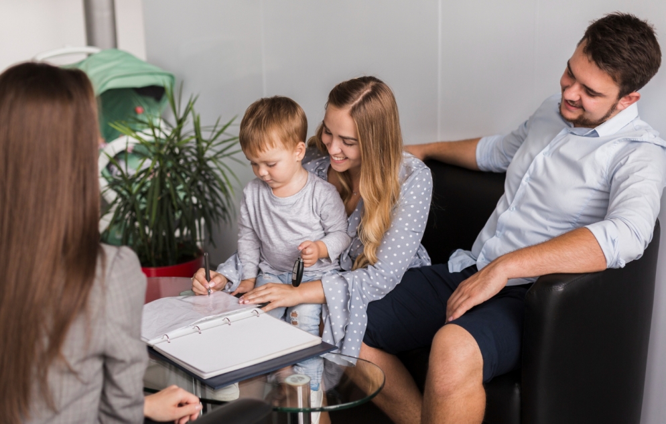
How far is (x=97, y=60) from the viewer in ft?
12.0

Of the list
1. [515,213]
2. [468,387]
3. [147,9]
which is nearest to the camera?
[468,387]

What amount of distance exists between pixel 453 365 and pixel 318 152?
95 cm

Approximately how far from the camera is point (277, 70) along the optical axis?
3340 millimetres

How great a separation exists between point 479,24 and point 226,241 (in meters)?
2.03

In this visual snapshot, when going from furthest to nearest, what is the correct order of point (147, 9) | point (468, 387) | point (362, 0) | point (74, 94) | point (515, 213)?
point (147, 9) → point (362, 0) → point (515, 213) → point (468, 387) → point (74, 94)

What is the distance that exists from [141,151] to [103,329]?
8.71ft

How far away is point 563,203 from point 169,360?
3.91 ft

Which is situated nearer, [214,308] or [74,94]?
[74,94]

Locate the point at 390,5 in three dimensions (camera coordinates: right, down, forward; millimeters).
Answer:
(234, -844, 2689)

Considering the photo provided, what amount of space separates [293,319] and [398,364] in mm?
333

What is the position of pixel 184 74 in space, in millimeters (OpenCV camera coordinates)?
(-901, -838, 4004)

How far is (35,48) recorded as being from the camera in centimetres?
464

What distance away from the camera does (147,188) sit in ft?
10.5

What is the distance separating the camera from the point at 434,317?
1.99 meters

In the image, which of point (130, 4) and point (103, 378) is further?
point (130, 4)

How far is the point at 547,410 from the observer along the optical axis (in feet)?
5.30

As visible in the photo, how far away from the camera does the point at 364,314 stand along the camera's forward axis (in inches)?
74.4

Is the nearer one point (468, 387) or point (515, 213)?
point (468, 387)

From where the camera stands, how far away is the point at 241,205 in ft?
6.93

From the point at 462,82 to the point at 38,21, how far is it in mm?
3424

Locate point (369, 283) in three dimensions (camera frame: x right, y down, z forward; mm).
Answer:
(107, 208, 1933)

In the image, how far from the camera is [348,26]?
2.90 metres
